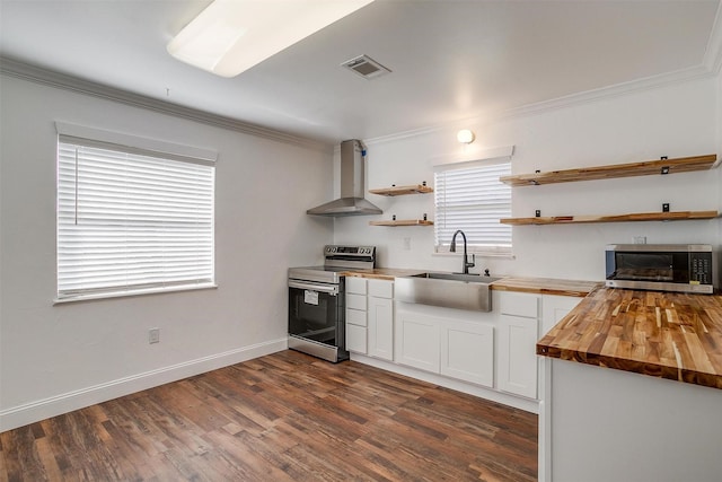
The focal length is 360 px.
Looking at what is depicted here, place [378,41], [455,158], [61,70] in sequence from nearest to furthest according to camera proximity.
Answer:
[378,41]
[61,70]
[455,158]

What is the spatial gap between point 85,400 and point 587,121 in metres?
4.38

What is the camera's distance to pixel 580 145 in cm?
290

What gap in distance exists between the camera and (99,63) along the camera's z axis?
2396mm

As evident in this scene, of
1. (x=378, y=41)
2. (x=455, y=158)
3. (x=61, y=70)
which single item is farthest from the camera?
(x=455, y=158)

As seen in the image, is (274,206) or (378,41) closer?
(378,41)

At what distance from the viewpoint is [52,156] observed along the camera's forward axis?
8.45 ft

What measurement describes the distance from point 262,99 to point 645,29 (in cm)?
258

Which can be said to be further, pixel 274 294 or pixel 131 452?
pixel 274 294

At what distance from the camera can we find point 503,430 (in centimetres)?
238

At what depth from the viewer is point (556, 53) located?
223 cm

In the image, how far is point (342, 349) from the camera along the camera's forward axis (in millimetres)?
3729

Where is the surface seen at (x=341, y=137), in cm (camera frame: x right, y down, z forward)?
(-23, -119, 419)

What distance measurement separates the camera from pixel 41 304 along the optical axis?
253 cm

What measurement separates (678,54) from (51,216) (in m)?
4.28

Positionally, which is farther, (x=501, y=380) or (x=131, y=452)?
(x=501, y=380)

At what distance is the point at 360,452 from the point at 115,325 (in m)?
2.15

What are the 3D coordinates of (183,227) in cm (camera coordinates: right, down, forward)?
(-162, -12, 332)

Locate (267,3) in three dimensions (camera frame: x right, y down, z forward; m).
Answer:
(-0.44, -1.11, 1.70)

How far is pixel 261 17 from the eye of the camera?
1.80m

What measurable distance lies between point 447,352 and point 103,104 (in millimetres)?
3355

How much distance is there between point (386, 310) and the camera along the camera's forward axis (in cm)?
342

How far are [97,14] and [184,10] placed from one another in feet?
1.52
